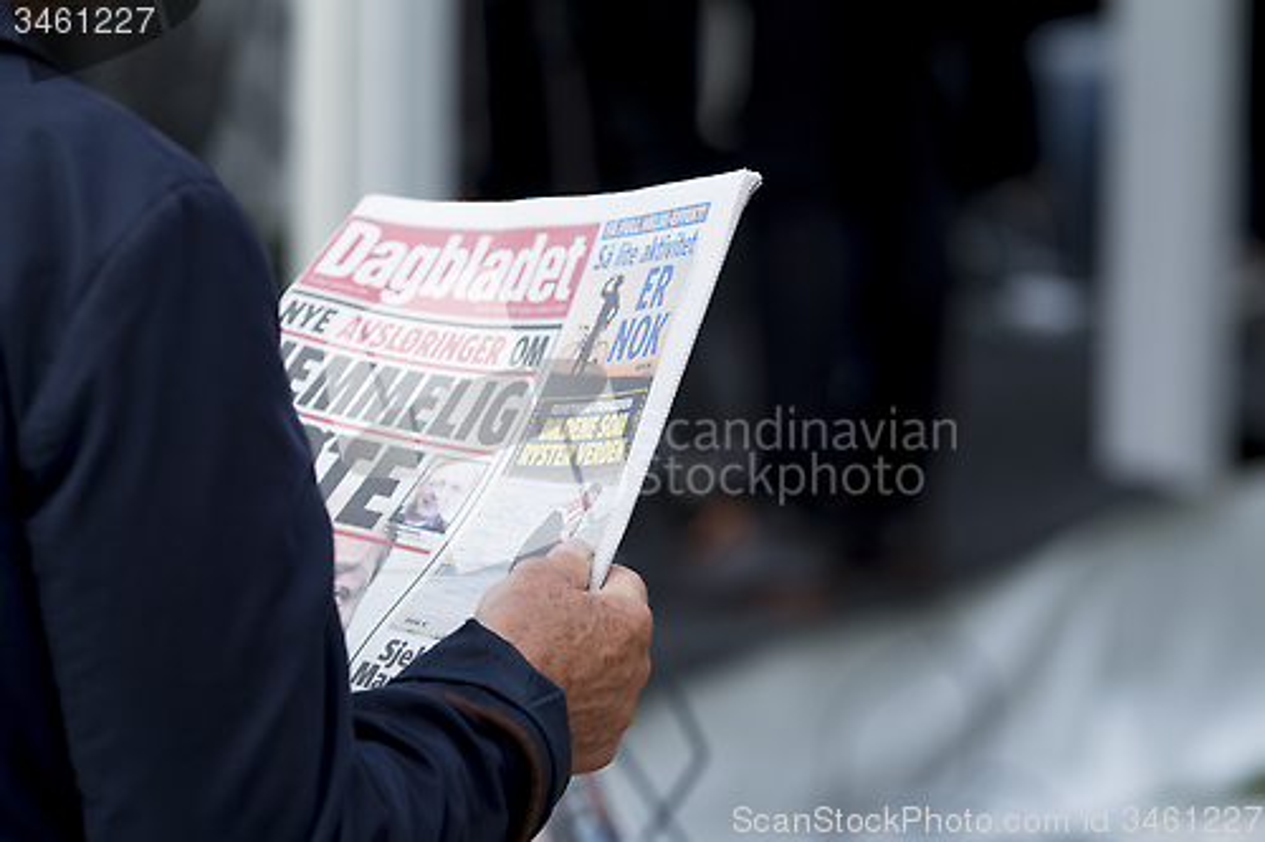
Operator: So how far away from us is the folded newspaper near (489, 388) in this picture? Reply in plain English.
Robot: Depth: 100cm.
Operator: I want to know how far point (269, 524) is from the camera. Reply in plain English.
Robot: Depth: 76cm.
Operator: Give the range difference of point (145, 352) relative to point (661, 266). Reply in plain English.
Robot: About -24cm.
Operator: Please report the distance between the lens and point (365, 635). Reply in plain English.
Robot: I'd estimate 99cm.
